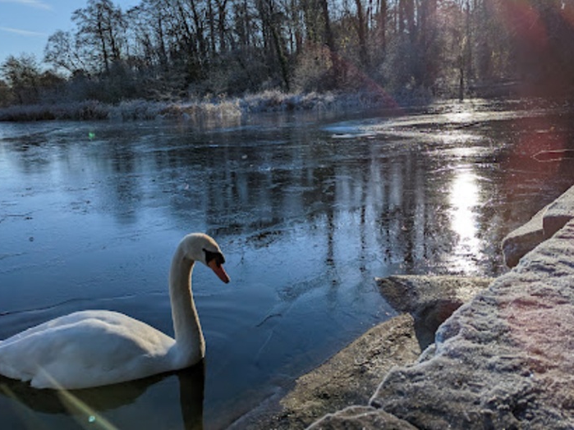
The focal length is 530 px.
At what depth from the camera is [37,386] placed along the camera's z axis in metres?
3.32

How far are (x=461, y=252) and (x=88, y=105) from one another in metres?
33.3

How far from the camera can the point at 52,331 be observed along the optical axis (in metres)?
3.40

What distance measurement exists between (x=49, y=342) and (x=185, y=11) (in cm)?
4702

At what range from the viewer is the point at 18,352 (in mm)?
3360

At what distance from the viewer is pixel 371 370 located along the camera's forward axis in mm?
3212

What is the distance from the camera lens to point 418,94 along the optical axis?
2967 cm

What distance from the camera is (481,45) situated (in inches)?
1363

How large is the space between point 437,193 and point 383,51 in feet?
93.0

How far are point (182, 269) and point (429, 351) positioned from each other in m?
1.98

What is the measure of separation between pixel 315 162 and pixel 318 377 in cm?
784

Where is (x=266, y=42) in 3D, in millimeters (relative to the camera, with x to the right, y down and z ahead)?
(-1684, -14148, 43112)

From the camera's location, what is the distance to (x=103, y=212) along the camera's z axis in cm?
761

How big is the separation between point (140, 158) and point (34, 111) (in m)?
26.9

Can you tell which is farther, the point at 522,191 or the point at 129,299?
the point at 522,191

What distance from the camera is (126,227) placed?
677 cm

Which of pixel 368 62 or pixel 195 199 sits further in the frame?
pixel 368 62

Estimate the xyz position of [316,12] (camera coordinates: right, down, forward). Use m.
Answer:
(2.21, -15.15, 39.46)

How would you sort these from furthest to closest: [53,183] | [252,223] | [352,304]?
[53,183], [252,223], [352,304]

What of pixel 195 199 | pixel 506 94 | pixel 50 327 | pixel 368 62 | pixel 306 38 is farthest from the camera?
pixel 306 38

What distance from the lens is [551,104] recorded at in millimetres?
20417

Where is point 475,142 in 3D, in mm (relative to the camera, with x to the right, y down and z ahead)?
(4362, -1686, 12265)

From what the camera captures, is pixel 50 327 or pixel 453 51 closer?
pixel 50 327
